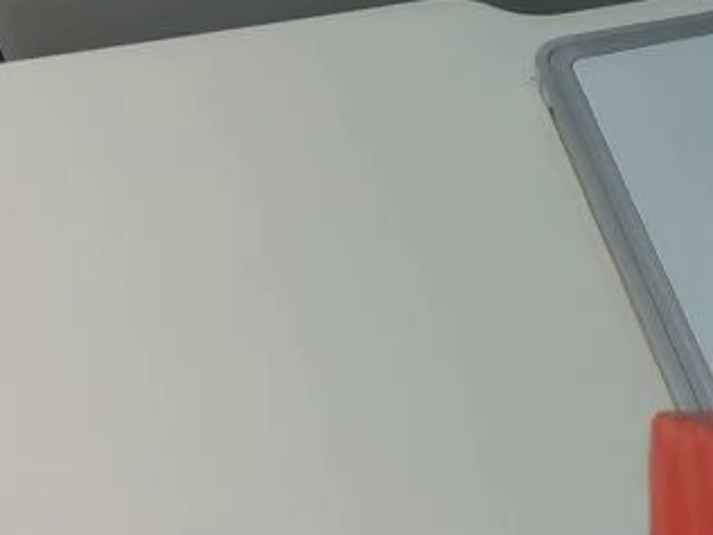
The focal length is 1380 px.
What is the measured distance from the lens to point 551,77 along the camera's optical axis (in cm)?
69.6

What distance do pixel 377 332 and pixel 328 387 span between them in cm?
3.5

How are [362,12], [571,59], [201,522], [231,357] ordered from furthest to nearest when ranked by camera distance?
[362,12] > [571,59] > [231,357] > [201,522]

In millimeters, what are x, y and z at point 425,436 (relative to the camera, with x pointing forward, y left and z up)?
(564, -28, -69)

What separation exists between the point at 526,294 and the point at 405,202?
8.1cm

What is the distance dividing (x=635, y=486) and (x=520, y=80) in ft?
0.813

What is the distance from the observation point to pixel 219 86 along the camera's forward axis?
719mm

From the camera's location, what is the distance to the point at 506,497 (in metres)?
0.542

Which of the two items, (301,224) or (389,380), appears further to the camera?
(301,224)

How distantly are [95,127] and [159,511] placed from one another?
230mm

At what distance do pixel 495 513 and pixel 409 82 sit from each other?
0.848 ft

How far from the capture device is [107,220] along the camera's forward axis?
66.3 cm

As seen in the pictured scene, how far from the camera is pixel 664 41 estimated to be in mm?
706

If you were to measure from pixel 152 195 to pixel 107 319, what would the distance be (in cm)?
7.6

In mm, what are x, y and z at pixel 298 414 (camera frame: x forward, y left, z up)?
(577, 24, -61)

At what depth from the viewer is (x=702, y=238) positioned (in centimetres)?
61.5

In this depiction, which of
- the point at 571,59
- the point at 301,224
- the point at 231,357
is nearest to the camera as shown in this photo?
the point at 231,357

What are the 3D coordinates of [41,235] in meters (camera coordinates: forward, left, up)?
(0.658, 0.144, 0.015)

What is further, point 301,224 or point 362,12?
point 362,12

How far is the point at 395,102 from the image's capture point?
700 mm

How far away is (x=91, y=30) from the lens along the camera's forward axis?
0.804 metres

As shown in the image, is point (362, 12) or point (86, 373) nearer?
point (86, 373)

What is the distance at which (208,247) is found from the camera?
645 mm
